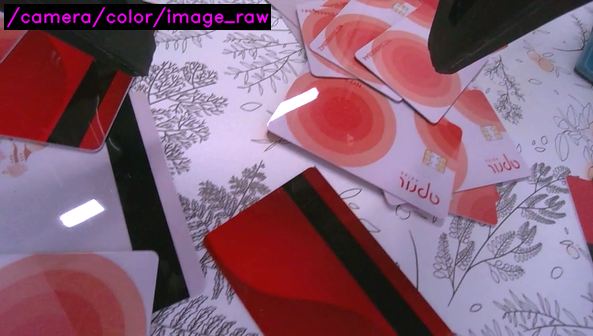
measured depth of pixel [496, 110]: 6.7 inches
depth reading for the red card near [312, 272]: 4.2 inches
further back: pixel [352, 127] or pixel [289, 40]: pixel [289, 40]
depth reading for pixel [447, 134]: 5.9 inches
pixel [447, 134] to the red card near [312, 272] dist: 3.8 inches
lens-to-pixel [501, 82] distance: 7.1 inches
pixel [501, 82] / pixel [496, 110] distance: 1.0 inches
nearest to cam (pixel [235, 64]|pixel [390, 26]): pixel [235, 64]
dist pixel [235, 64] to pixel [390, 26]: 3.8 inches
